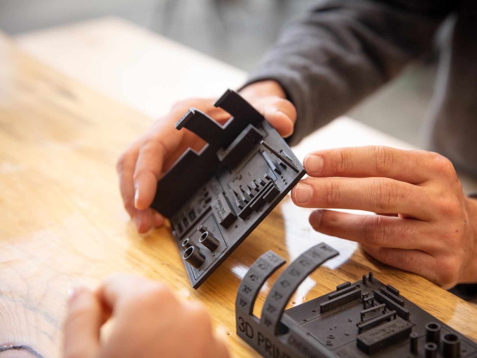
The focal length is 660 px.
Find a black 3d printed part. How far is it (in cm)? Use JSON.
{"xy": [225, 184], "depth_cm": 47.1}
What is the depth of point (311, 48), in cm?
68.6
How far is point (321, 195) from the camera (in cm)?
43.3
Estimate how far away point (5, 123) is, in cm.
66.5
